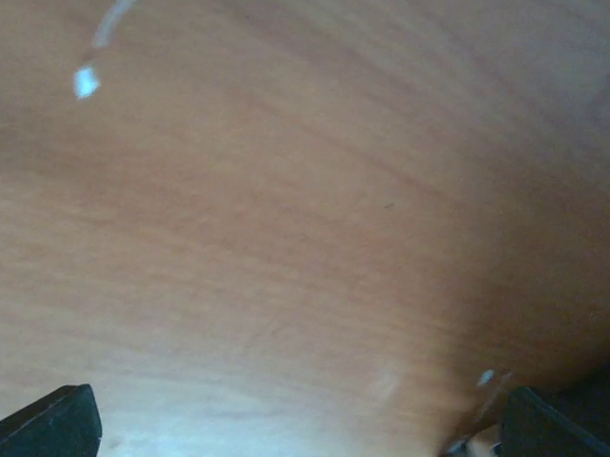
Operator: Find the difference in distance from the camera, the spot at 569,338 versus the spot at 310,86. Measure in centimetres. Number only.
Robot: 7.2
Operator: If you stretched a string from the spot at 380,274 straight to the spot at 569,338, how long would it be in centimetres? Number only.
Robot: 12.2
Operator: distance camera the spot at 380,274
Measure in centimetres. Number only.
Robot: 18.3
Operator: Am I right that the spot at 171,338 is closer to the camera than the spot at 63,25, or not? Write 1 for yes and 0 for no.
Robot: 0
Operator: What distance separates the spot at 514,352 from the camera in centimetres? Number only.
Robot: 21.9
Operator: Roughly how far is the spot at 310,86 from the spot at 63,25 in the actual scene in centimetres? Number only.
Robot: 7.7
